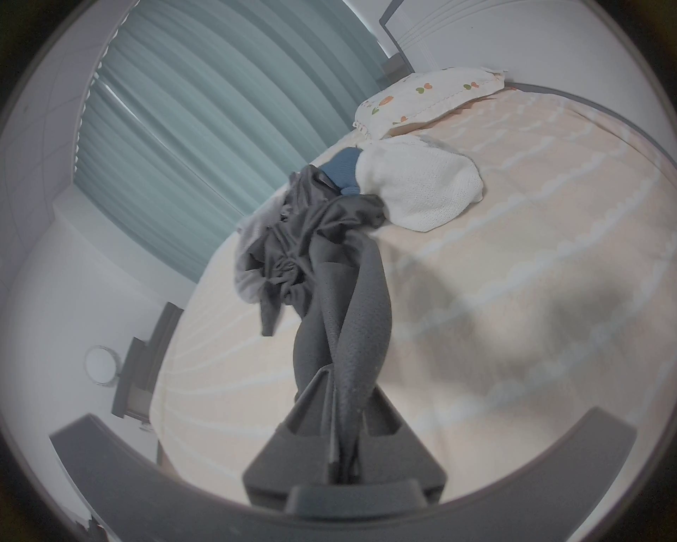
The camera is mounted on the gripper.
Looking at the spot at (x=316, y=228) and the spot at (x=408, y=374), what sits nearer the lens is the spot at (x=408, y=374).
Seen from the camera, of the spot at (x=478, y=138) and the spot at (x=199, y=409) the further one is the spot at (x=199, y=409).
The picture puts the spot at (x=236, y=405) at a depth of 9 inches.
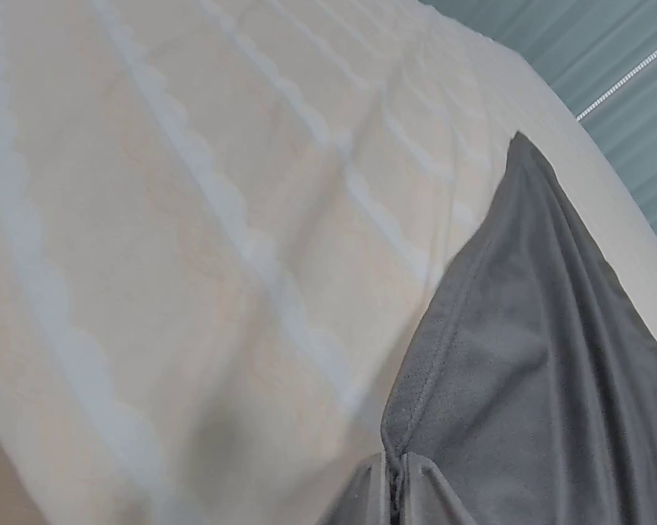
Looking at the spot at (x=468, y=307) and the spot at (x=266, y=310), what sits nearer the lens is the spot at (x=266, y=310).
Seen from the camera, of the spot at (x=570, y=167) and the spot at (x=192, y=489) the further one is the spot at (x=570, y=167).
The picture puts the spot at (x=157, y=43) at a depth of 7 inches.
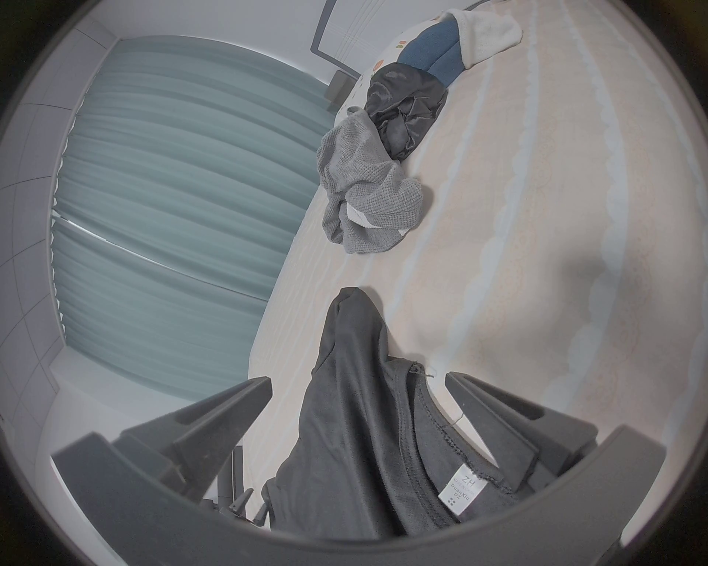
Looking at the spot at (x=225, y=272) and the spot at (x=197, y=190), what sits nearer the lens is the spot at (x=197, y=190).
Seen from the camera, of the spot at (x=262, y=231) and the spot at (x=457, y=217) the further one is the spot at (x=262, y=231).
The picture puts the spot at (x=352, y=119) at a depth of 8 inches.
